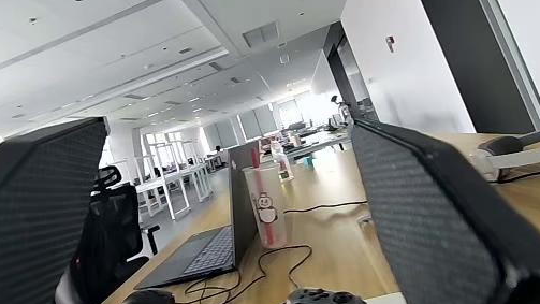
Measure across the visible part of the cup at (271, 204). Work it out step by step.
Real size ≈ 7.0 cm
Endpoints: (253, 209), (284, 202)
Size in pixels = √((284 − 253)² + (209 − 202)²) = 32 px
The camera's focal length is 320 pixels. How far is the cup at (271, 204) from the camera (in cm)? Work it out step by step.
Depth = focal length × real size ÷ size in pixels = 320 × 7.0 ÷ 32 = 70.0 cm
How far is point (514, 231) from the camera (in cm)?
4.8
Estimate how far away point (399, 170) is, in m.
0.071
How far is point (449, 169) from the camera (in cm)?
6.0
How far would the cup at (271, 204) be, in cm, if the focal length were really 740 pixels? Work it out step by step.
Depth = focal length × real size ÷ size in pixels = 740 × 7.0 ÷ 32 = 161.9 cm
